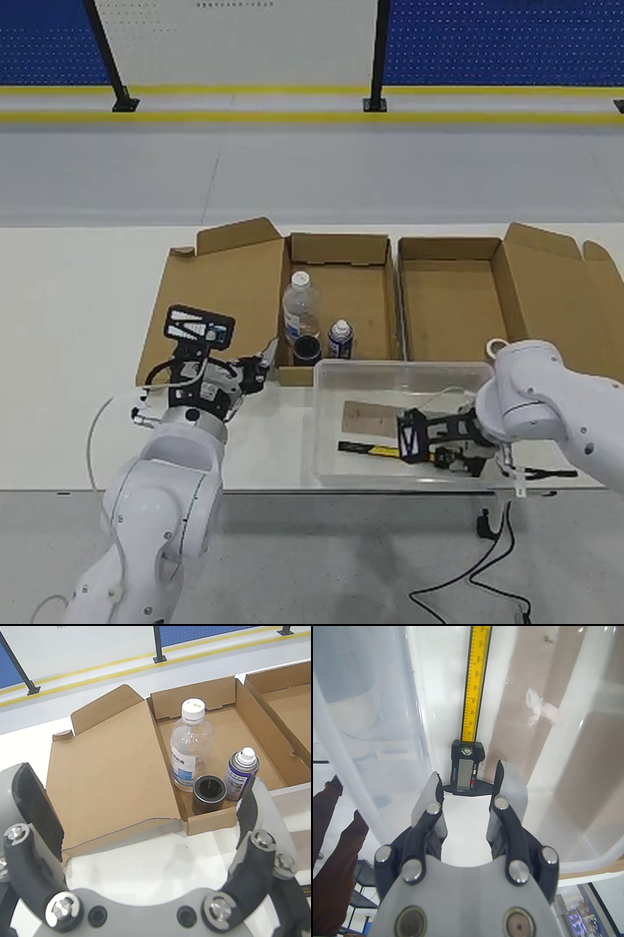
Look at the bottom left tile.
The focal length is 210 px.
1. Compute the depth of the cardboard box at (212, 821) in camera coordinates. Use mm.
Looks like 327 millimeters.
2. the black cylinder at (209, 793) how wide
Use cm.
Just about 4.8 centimeters.
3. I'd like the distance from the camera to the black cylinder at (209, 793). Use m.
About 0.344 meters from the camera.
